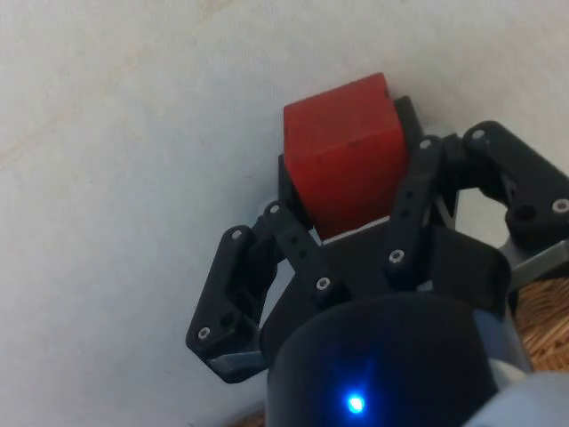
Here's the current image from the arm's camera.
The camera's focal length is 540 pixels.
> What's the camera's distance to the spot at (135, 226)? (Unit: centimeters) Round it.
31 centimeters, roughly.
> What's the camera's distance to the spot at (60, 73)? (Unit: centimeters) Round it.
25 centimeters, roughly.
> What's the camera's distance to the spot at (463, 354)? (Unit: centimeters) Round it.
11 centimeters, roughly.
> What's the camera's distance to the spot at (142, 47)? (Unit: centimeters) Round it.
24 centimeters, roughly.
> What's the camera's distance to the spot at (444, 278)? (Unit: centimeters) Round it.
13 centimeters, roughly.
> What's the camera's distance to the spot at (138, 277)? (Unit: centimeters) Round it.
33 centimeters, roughly.
